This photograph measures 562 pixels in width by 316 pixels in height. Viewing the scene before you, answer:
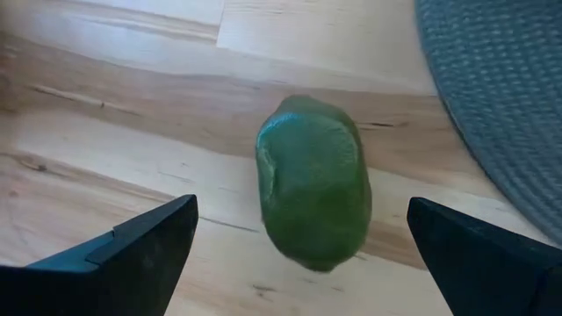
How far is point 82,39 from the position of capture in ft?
0.570

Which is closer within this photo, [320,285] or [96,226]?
[320,285]

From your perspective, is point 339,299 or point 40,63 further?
point 40,63

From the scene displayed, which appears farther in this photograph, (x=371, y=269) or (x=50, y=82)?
(x=50, y=82)

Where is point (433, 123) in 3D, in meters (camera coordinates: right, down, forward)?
(0.075, -0.019, 0.141)

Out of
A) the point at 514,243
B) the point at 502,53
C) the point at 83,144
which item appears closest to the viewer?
the point at 514,243

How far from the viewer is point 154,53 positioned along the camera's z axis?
16.6cm

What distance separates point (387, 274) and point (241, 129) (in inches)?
4.37

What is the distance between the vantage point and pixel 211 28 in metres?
0.158

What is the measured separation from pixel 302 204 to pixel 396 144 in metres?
0.066

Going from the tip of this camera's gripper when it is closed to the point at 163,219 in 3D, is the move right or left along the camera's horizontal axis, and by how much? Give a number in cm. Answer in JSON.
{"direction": "left", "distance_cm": 4.4}

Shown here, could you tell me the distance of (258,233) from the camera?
0.162 metres

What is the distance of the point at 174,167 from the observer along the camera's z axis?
16.8cm

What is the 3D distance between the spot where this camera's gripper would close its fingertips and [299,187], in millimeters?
9

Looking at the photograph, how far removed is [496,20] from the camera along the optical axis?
5.20 inches

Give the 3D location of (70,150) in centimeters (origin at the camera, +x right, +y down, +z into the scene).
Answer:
(-13.7, -0.6, 18.1)

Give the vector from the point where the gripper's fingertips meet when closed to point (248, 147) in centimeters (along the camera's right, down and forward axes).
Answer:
(-2.9, -2.6, 5.0)

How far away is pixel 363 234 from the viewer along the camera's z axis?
0.370 feet

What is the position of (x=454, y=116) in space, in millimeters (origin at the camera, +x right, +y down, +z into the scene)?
(84, -22, 138)

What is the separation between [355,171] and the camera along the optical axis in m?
0.112

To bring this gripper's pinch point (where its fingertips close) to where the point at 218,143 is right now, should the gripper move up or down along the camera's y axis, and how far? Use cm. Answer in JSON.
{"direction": "up", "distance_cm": 2.9}

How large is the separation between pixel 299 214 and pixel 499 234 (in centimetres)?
6.3

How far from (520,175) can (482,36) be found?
0.069m

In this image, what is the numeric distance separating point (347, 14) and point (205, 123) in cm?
9.6

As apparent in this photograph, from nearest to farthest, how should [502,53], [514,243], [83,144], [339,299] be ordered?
1. [514,243]
2. [502,53]
3. [339,299]
4. [83,144]

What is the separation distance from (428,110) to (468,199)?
49 mm

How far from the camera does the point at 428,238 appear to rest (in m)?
0.095
